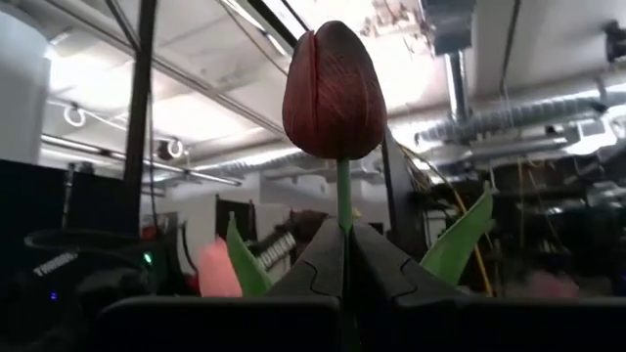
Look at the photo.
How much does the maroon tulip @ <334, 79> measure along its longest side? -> Approximately 0.047 metres.
